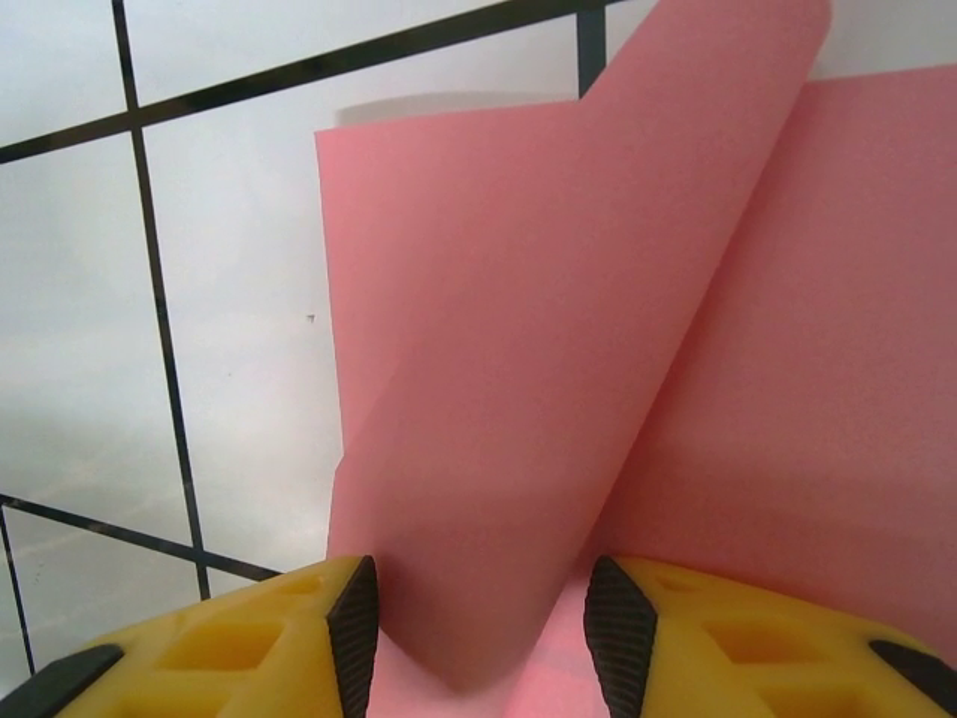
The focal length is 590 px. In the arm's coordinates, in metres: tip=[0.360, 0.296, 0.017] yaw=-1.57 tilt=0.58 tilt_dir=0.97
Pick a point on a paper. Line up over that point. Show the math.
Paper: at (527, 253)
Where the gripper would land: (493, 580)
Offset right in the picture ≈ 0.006 m
Offset up in the picture ≈ 0.051 m
Picture right, in the arm's axes = (cos(yaw), sin(yaw)) = (cos(-1.57), sin(-1.57)) = (0.001, -1.000)
Picture up, in the arm's axes = (-sin(yaw), cos(yaw)) = (1.000, 0.001)
Move = offset right × picture right + offset up × picture up = 0.006 × (0.001, -1.000) + 0.051 × (1.000, 0.001) = (0.051, -0.006) m
New position = tip + move = (0.360, 0.296) + (0.051, -0.006) = (0.411, 0.290) m
Length of the move = √(0.051² + (-0.006)²) = 0.051 m
Lined up before the move (within 0.02 m)? 0.051 ≥ 0.02, so no
